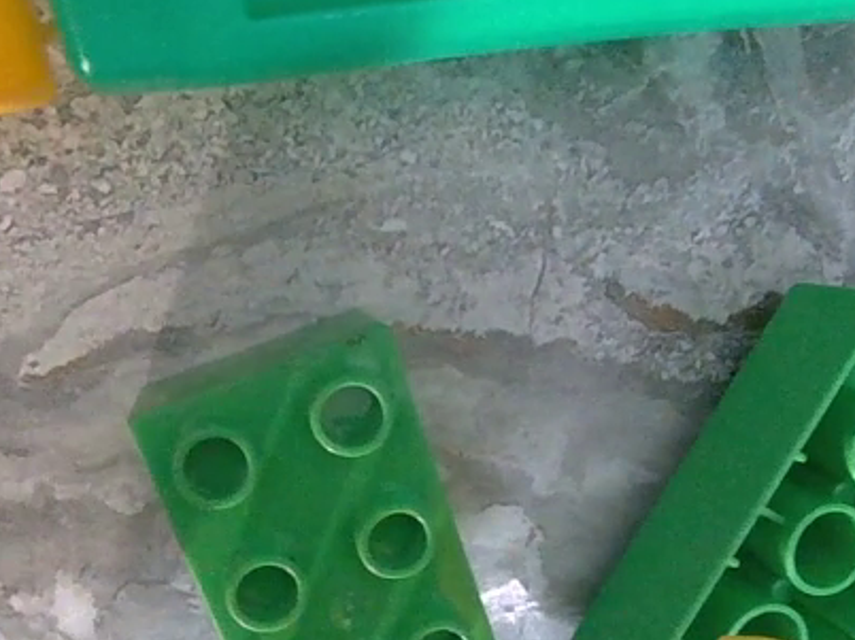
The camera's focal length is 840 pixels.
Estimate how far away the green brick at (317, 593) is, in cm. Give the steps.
Actual size ≈ 3.0 cm
Edge pixels: (220, 630), (457, 542)
Size in pixels = √((457 - 220)² + (630 - 542)²) = 253 px
Depth = focal length · actual size / size in pixels = 840 · 3.0 / 253 = 10.0 cm
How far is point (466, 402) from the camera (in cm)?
12.0
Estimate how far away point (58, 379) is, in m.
0.108
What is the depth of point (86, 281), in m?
0.107
